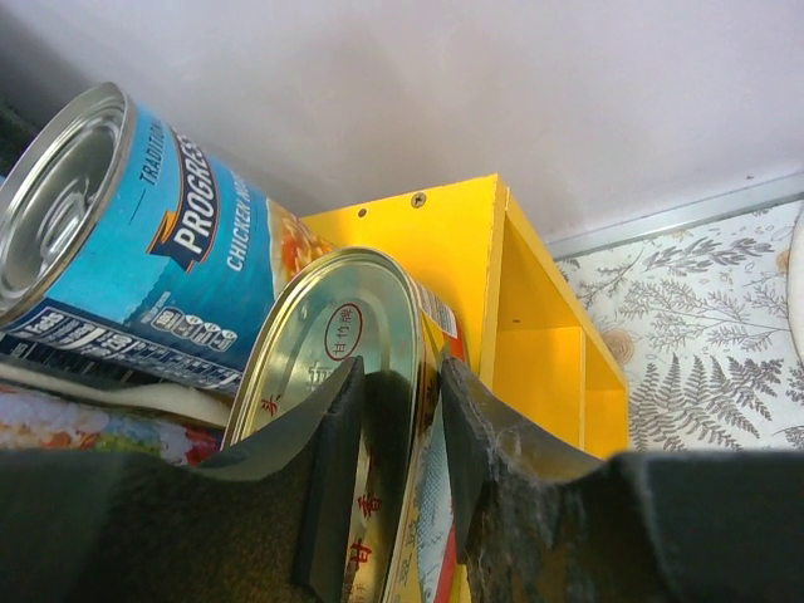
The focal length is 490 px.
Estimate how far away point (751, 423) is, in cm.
40.9
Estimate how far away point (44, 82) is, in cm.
37.4
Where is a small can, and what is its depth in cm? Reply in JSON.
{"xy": [146, 260], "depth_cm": 14.0}
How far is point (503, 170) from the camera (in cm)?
47.3
